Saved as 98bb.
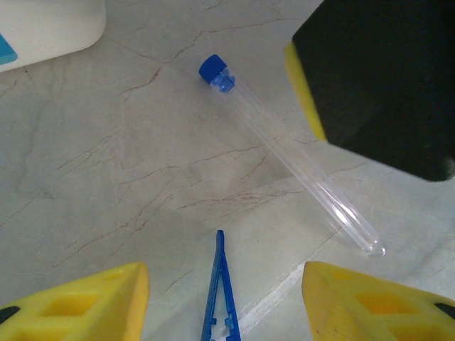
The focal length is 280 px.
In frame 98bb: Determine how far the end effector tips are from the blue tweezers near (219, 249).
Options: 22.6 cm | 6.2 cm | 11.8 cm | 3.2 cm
6.2 cm

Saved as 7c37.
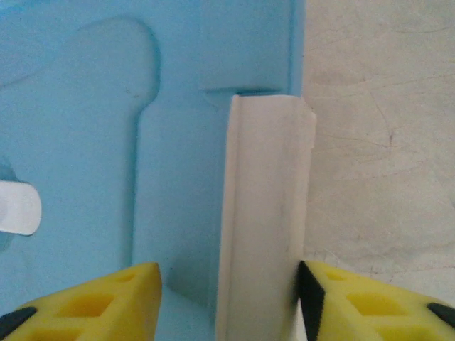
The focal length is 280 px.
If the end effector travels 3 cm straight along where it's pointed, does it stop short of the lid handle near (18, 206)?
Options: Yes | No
Yes

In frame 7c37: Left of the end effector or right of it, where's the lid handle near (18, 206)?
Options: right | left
left

